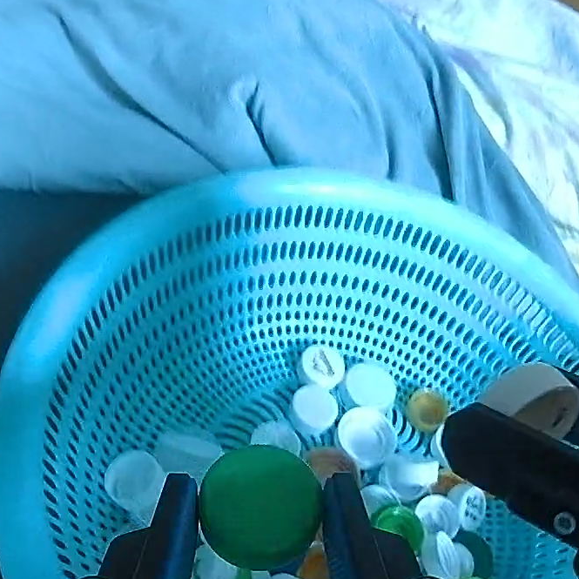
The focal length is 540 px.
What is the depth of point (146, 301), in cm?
29.5
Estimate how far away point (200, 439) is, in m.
0.307
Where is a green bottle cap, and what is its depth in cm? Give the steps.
Location: (259, 500)
Edge pixels: (259, 445), (259, 569)
Span in pixels = 569 − 445 = 124 px
Physical span ≈ 2.9 cm
Depth = focal length × physical span ÷ span in pixels = 540 × 2.9 ÷ 124 = 12.6 cm
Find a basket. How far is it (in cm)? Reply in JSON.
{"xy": [182, 315], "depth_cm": 32.8}
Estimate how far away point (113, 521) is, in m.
0.270
